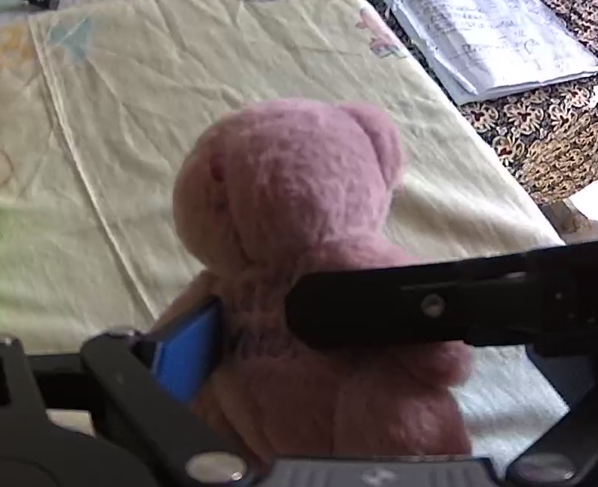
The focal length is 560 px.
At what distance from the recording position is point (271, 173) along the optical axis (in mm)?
139

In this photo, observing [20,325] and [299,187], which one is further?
[20,325]

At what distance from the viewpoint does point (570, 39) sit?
1.861 feet

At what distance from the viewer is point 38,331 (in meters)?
0.24

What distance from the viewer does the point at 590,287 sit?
82 millimetres

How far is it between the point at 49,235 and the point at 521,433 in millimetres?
249

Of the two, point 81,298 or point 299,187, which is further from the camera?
point 81,298

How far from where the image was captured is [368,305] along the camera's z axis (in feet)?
0.40

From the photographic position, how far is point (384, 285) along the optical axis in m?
0.12

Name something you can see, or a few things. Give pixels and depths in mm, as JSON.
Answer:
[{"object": "bed", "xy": [125, 88], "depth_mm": 317}, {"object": "pink plush bear", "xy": [291, 209], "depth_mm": 139}]

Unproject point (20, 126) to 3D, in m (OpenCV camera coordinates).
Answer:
(-0.166, -0.062, 0.296)

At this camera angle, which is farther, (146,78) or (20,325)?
(146,78)

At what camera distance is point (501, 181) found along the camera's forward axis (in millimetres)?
311

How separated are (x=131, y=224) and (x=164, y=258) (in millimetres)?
26

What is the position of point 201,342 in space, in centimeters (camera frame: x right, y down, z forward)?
(-2.3, 2.3, 12.9)

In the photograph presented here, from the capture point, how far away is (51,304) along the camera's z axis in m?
0.25

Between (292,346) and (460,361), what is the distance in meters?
0.04

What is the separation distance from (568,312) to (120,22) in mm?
346
